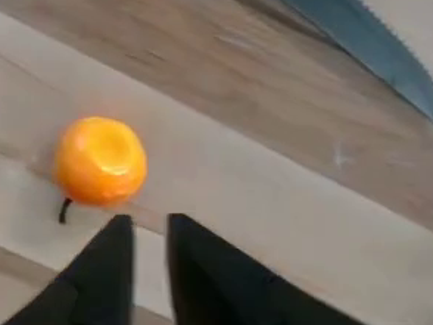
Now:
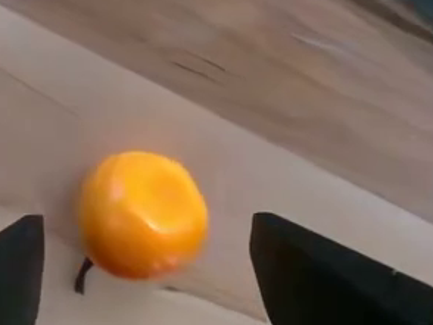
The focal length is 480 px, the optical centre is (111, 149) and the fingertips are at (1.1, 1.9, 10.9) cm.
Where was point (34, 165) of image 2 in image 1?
[29, 127]
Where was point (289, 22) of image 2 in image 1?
[212, 27]
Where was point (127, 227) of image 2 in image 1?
[88, 169]
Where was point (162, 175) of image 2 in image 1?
[113, 134]
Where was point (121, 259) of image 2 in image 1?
[83, 191]
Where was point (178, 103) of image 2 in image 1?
[132, 84]
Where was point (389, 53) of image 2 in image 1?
[287, 48]
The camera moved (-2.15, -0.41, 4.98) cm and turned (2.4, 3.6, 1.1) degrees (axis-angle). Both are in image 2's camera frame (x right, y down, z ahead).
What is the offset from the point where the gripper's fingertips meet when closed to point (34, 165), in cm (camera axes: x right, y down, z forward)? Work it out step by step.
Match in image 1: (29, 127)
Lens distortion: small
Without the rotation = (29, 127) rotated by (-2.4, -3.6, -1.1) degrees = (-3, 149)
Disparity in x = -3 - 34 = -37 px
Pixels from centre = -3 - 111 = -114 px
Depth = (focal length × move right - pixels from centre × move ahead) / disparity = (480 × (-2.15) - (-114) × 4.98) / (-37) = (-1032 - (-567.72)) / (-37) = -464.28 / (-37) = 12.5 cm
Right of the camera = (x - centre x) × depth / focal length = (34 - 111) × 12.5 / 480 = -2.0 cm
Down from the camera = (y - centre y) × depth / focal length = (165 - 149) × 12.5 / 480 = 0.4 cm
From the fingertips = (right, down, depth) - fingertips = (-2.0, 0.4, 12.5) - (1.1, 1.9, 10.9) = (-3.1, -1.5, 1.6) cm
Would the fingertips close on that exact spot? no
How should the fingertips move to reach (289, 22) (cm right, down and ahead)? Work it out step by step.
Match in image 1: (212, 27)
Lens distortion: small
Without the rotation = (212, 27) rotated by (-2.4, -3.6, -1.1) degrees = (178, 48)
Disparity in x = 178 - 289 = -111 px
Pixels from centre = 178 - 111 = 67 px
Depth = (focal length × move right - pixels from centre × move ahead) / disparity = (480 × (-2.15) - 67 × 4.98) / (-111) = (-1032 - 333.66) / (-111) = -1365.66 / (-111) = 12.3 cm
Right of the camera = (x - centre x) × depth / focal length = (289 - 111) × 12.3 / 480 = 4.6 cm
Down from the camera = (y - centre y) × depth / focal length = (22 - 149) × 12.3 / 480 = -3.3 cm
From the fingertips = (right, down, depth) - fingertips = (4.6, -3.3, 12.3) - (1.1, 1.9, 10.9) = (3.5, -5.2, 1.4) cm
Would the fingertips close on that exact spot? no
